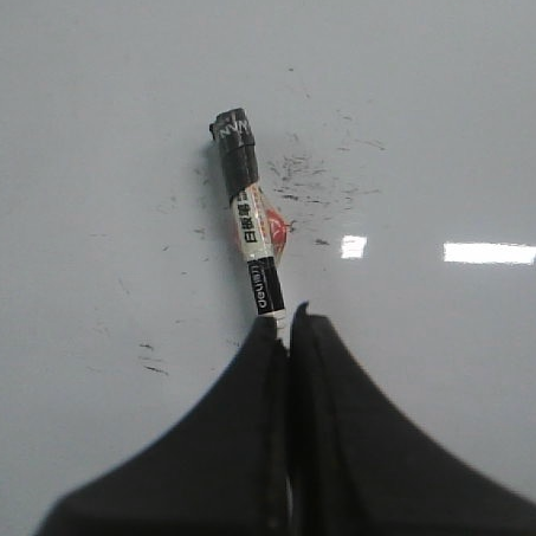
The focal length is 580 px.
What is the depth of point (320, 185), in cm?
32.8
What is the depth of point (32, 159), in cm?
32.9
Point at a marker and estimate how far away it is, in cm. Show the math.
Pixel: (260, 227)
Endpoints: (230, 110), (284, 322)
Size in the image = sqrt((284 - 230)**2 + (322 - 110)**2) = 219 px
Physical size ~ 11.4 cm
Distance = focal length * physical size / size in the image = 580 * 11.4 / 219 = 30.2 cm
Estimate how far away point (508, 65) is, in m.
0.333
